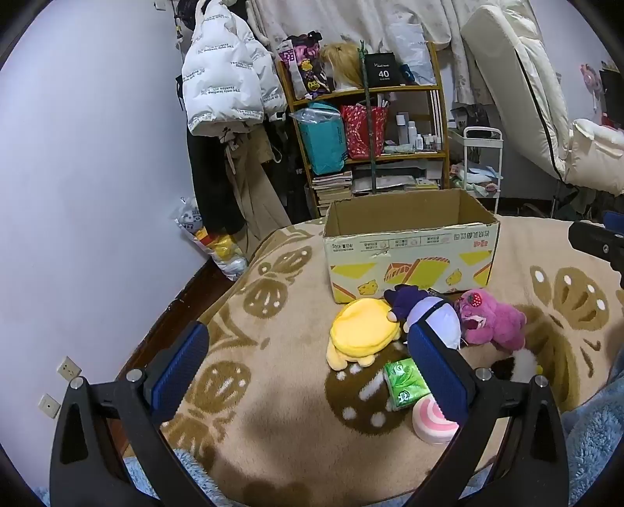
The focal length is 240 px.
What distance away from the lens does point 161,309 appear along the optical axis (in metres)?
0.988

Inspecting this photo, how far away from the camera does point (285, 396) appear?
257 millimetres

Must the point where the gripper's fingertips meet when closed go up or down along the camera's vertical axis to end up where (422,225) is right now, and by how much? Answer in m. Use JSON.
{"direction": "up", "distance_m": 0.088}

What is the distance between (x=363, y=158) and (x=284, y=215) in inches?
18.26

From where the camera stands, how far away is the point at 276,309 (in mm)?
395

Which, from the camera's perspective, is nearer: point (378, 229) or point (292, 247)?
point (378, 229)

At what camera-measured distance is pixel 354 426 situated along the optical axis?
0.207 m

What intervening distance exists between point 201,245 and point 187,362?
1.122 meters

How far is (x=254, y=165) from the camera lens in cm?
103.0

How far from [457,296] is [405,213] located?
172 millimetres

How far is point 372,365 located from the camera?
0.858 feet

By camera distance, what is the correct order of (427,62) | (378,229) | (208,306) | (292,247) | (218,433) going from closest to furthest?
(218,433), (378,229), (292,247), (427,62), (208,306)

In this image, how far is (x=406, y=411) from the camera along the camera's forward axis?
0.679 feet

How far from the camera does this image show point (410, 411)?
0.677 feet

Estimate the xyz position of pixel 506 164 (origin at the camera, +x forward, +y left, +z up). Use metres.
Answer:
(1.014, -1.199, 0.542)

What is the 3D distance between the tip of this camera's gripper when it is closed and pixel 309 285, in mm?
290

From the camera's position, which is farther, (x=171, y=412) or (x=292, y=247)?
(x=292, y=247)

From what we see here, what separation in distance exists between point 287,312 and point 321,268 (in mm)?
112

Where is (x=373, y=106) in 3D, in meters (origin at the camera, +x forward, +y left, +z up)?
(0.870, -0.279, 0.635)

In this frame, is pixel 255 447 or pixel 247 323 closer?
pixel 255 447

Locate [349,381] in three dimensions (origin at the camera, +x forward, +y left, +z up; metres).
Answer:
(0.255, -0.049, -0.151)

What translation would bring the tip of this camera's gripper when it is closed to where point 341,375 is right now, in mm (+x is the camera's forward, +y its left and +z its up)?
(134, -40, -112)

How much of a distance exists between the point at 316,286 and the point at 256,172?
2.649 ft

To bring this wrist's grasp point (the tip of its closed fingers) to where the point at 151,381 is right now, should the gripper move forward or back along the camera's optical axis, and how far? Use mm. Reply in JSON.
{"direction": "back", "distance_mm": 71}

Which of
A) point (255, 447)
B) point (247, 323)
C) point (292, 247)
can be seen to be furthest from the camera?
point (292, 247)

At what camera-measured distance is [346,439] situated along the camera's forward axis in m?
0.196

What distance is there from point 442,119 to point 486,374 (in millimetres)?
1113
